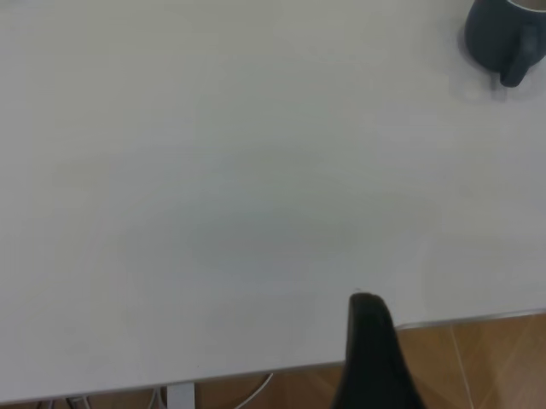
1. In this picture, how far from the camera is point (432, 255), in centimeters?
approx. 49.1cm
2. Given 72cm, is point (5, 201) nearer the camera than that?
yes
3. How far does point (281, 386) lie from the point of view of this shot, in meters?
approx. 1.243m
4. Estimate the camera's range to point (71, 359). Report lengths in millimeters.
approx. 458mm
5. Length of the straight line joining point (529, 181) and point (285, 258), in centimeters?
approx. 25.4cm
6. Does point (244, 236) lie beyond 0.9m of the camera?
no
